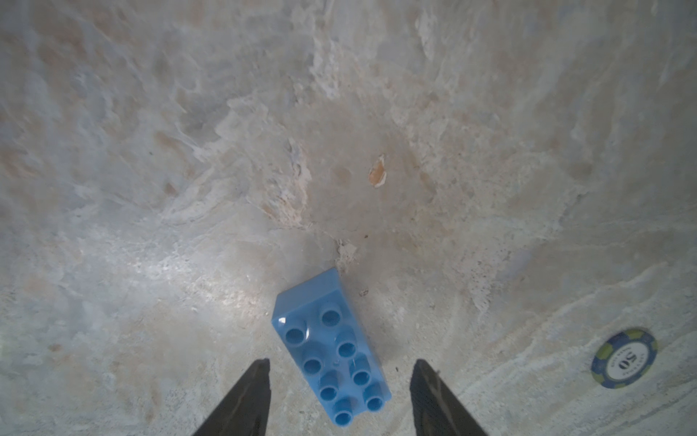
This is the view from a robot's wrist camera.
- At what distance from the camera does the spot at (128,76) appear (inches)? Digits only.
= 3.5
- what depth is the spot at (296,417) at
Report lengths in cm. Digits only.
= 14.2
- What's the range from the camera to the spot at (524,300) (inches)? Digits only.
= 5.3
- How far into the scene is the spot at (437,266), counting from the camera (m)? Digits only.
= 0.124
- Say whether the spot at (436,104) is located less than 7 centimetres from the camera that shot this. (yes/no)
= No.
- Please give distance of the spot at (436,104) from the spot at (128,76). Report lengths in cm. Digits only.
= 11.9
